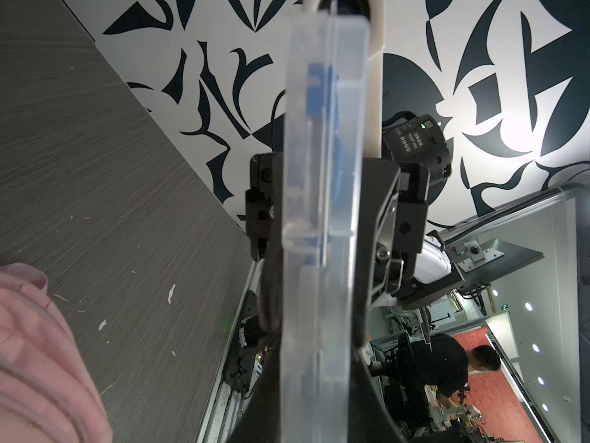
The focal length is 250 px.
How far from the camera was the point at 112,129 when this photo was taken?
0.478 metres

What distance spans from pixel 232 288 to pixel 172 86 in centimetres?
47.6

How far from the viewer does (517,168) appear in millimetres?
630

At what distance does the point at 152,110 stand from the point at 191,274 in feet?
1.344

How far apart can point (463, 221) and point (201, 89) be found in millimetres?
809

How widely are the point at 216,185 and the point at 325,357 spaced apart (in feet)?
2.348

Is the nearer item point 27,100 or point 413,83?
point 27,100

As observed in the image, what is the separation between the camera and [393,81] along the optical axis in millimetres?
552

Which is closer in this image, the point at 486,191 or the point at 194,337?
the point at 194,337

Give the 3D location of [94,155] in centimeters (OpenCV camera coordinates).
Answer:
(-33.0, -10.2, 42.8)

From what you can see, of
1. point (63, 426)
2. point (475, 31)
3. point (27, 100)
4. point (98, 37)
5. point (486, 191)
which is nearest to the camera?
point (63, 426)

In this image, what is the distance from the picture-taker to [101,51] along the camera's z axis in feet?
1.888

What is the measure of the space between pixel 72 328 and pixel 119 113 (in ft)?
1.243

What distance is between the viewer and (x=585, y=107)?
21.17 inches

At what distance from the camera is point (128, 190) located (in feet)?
1.503

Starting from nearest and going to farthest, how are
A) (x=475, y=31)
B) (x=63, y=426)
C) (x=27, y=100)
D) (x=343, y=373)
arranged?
(x=343, y=373) < (x=63, y=426) < (x=27, y=100) < (x=475, y=31)

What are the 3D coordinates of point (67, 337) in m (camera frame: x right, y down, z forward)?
(-0.213, 0.102, 0.251)

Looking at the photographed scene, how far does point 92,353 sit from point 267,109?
0.533 metres

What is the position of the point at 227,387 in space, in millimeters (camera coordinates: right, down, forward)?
(-122, 287, 479)

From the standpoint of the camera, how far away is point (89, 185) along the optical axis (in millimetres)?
403

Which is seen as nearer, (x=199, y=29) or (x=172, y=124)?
(x=199, y=29)

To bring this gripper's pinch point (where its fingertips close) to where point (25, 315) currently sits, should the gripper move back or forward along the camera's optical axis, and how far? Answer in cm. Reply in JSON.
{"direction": "forward", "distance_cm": 14.0}

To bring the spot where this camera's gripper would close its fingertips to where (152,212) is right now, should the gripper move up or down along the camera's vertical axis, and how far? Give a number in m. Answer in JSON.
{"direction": "up", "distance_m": 0.064}

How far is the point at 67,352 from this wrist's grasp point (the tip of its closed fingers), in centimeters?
27.1

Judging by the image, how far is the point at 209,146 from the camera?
67.4cm

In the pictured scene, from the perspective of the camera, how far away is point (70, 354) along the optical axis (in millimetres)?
249

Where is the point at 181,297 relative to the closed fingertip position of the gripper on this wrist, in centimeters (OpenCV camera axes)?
(-20.8, 8.0, 37.2)
